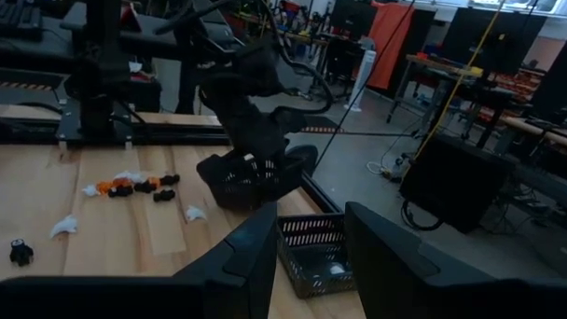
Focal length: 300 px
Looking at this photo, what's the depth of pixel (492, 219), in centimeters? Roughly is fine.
232 cm.
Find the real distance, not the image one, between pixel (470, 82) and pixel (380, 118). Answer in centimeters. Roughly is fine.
200 cm.
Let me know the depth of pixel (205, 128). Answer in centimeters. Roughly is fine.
72 cm.
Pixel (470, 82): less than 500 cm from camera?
Yes.
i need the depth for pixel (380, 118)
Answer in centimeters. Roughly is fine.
438 cm.
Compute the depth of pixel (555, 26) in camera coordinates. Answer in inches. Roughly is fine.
158 in.
